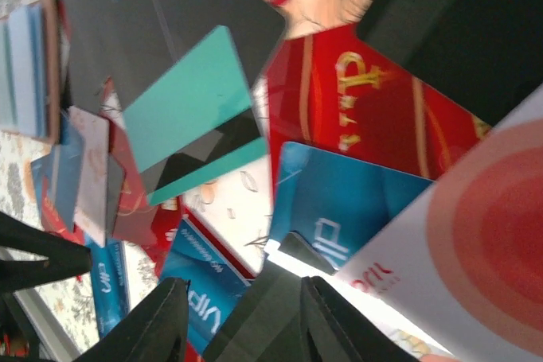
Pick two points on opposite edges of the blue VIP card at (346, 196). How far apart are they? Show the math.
Physical size ≈ 3.4 cm
Edges: (329, 261), (357, 160)
Size in pixels = √((357 - 329)² + (261 - 160)²) = 105 px
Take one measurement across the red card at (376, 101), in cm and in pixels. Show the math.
Physical size ≈ 5.6 cm
Edges: (268, 103), (449, 100)
Size in pixels = √((449 - 268)² + (103 - 100)²) = 181 px
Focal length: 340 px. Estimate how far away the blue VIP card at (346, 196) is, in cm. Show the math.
Distance from the camera = focal length · physical size / size in pixels = 340 · 3.4 / 105 = 11.0 cm
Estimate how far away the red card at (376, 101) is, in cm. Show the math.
Distance from the camera = focal length · physical size / size in pixels = 340 · 5.6 / 181 = 10.5 cm
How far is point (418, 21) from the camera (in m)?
0.087
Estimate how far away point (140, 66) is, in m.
0.172
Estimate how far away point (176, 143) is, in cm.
16.0
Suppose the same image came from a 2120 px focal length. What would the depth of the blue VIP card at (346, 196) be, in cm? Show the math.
Distance from the camera = focal length · physical size / size in pixels = 2120 · 3.4 / 105 = 68.6 cm
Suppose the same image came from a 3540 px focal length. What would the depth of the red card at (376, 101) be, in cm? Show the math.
Distance from the camera = focal length · physical size / size in pixels = 3540 · 5.6 / 181 = 109.5 cm
